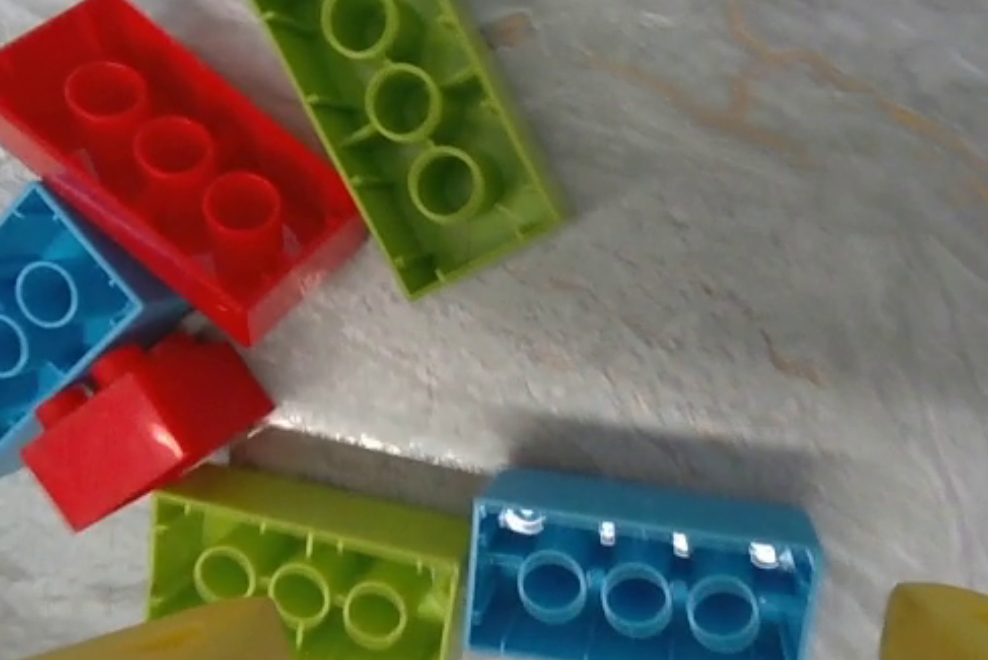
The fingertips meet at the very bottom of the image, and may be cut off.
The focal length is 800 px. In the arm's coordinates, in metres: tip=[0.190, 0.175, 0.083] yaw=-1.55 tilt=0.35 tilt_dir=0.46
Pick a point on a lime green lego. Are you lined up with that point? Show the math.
Lime green lego: at (362, 571)
Going straight down, the gripper lands at: (634, 453)
Error right in the image ≈ -0.055 m
Error up in the image ≈ -0.023 m
Image right, in the arm's axes = (cos(yaw), sin(yaw)) = (cos(-1.55), sin(-1.55)) = (0.021, -1.000)
Image up, in the arm's axes = (-sin(yaw), cos(yaw)) = (1.000, 0.021)
Move = error right × image right + error up × image up = -0.055 × (0.021, -1.000) + (-0.023) × (1.000, 0.021) = (-0.024, 0.055) m
New position = tip + move = (0.190, 0.175) + (-0.024, 0.055) = (0.166, 0.230) m
Length of the move = √((-0.024)² + 0.055²) = 0.060 m
Lined up (within 0.02 m)? 0.060 ≥ 0.02, so no
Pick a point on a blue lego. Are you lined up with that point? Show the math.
Blue lego: at (674, 585)
Going straight down, the gripper lands at: (634, 453)
Error right in the image ≈ 0.009 m
Error up in the image ≈ -0.022 m
Image right, in the arm's axes = (cos(yaw), sin(yaw)) = (cos(-1.55), sin(-1.55)) = (0.021, -1.000)
Image up, in the arm's axes = (-sin(yaw), cos(yaw)) = (1.000, 0.021)
Move = error right × image right + error up × image up = 0.009 × (0.021, -1.000) + (-0.022) × (1.000, 0.021) = (-0.022, -0.009) m
New position = tip + move = (0.190, 0.175) + (-0.022, -0.009) = (0.168, 0.166) m
Length of the move = √((-0.022)² + (-0.009)²) = 0.024 m
Lined up (within 0.02 m)? 0.024 ≥ 0.02, so no
